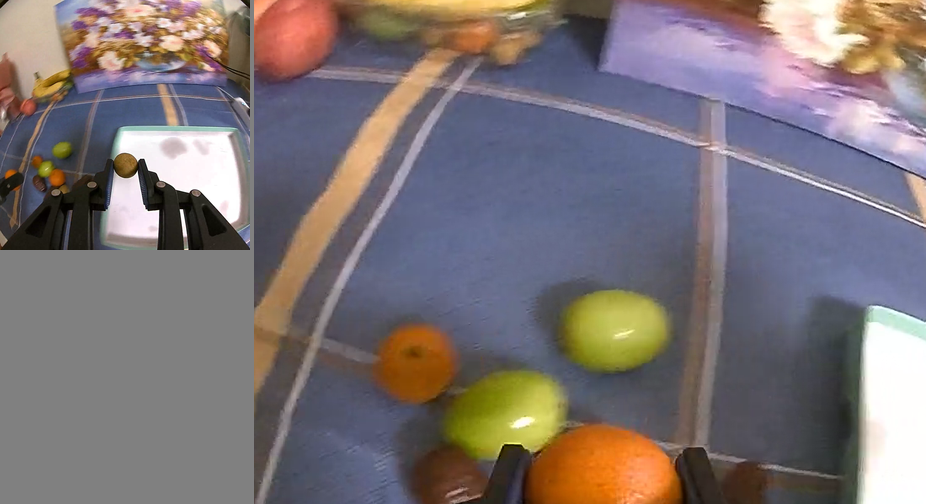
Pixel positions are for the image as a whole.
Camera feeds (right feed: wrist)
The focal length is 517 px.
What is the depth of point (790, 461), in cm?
24.5
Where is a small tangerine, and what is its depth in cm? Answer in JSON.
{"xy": [414, 362], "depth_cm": 21.3}
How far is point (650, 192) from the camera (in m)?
0.318
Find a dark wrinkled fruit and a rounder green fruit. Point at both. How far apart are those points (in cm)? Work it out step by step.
Dark wrinkled fruit: pixel (448, 480), depth ~ 18.8 cm
Rounder green fruit: pixel (616, 330), depth ~ 23.1 cm
Difference across the image ~ 8.8 cm
Depth difference = 23.1 - 18.8 = 4.3 cm
Distance = sqrt(difference across the image**2 + depth difference**2) = sqrt(8.8**2 + 4.3**2) = 9.8 cm
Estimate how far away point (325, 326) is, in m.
0.238
